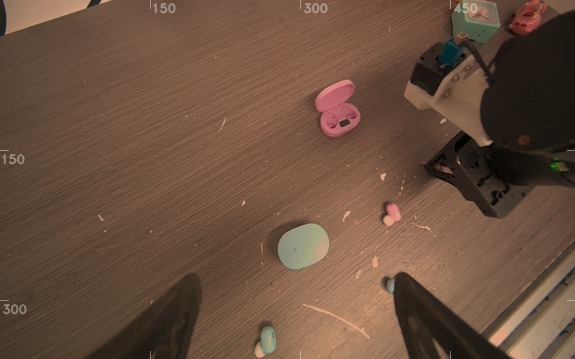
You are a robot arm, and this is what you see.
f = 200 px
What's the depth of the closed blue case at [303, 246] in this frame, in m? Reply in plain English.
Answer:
Its depth is about 0.221 meters.
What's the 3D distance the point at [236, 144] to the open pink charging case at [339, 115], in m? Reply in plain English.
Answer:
roughly 0.151 meters
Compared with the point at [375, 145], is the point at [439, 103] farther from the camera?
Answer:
no
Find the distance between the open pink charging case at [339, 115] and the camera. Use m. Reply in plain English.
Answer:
Its depth is about 0.284 meters.
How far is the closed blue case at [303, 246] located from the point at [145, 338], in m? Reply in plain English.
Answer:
The distance is about 0.170 meters.
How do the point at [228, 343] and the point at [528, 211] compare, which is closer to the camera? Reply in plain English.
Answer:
The point at [228, 343] is closer.
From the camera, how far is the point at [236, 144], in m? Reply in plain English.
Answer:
Somewhere near 0.288 meters.
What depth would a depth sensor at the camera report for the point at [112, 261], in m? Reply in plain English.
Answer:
Its depth is about 0.234 meters.
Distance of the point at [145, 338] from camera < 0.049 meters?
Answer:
no
